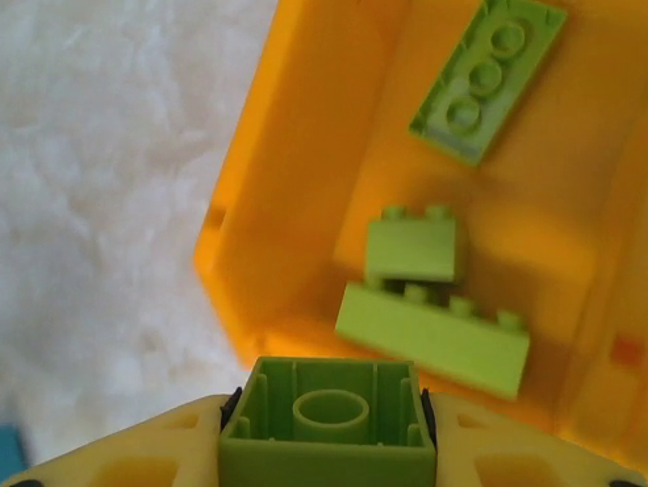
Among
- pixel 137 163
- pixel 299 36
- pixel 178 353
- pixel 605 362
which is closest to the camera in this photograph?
pixel 605 362

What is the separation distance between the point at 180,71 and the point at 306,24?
137 millimetres

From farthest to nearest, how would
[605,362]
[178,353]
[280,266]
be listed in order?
1. [178,353]
2. [280,266]
3. [605,362]

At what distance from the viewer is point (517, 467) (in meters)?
0.069

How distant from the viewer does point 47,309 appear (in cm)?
29.2

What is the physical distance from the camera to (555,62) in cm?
19.5

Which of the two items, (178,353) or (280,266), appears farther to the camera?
(178,353)

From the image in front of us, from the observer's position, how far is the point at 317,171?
0.189 m

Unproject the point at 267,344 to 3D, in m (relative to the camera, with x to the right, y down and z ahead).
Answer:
(-0.020, 0.036, 0.186)

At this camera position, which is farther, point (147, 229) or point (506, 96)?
point (147, 229)

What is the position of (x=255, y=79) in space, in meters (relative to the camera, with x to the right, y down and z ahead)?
(-0.021, -0.051, 0.158)

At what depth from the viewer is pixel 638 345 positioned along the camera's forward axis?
11.0 centimetres

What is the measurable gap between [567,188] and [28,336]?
0.290 meters

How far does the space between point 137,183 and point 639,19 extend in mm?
239

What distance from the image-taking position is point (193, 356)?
25.0 cm

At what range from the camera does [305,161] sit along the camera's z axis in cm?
17.9

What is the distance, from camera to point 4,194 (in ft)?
1.043

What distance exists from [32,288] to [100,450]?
0.267 metres

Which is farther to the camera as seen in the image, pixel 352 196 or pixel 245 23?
pixel 245 23

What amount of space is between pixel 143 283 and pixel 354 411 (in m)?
0.199

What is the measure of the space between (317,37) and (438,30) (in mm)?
77

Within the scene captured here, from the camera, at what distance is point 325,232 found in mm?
211

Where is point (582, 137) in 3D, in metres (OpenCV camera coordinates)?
(0.096, -0.039, 0.189)
